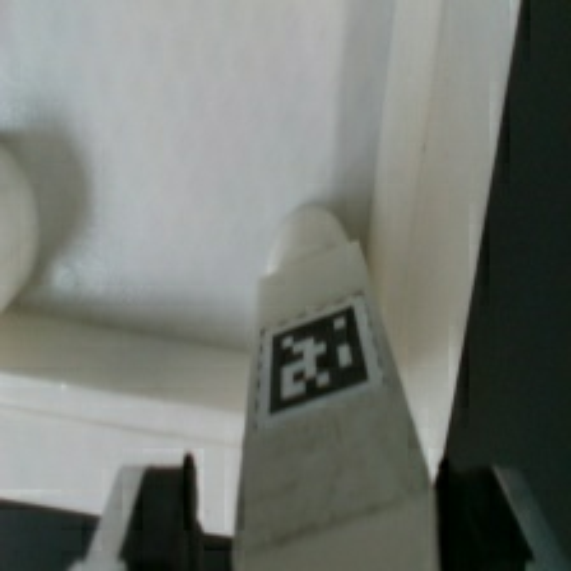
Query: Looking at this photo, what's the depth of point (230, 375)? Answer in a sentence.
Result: From where the picture was taken, point (230, 375) is about 0.142 metres away.
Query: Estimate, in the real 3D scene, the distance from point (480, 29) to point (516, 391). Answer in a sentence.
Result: A string stretched from point (480, 29) to point (516, 391) would measure 0.090 metres.
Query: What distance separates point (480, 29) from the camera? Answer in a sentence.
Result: In camera coordinates, point (480, 29) has a depth of 0.110 metres.
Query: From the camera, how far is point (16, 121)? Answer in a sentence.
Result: The distance between the lens and point (16, 121) is 0.135 metres.
